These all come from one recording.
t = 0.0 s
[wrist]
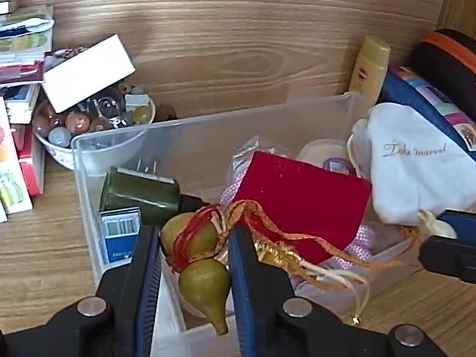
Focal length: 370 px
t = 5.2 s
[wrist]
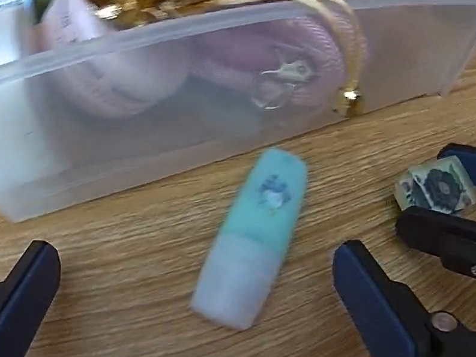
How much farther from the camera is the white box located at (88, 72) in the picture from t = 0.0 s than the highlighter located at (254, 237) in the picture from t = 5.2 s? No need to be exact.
15 centimeters
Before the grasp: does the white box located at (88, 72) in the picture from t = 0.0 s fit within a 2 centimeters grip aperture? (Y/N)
N
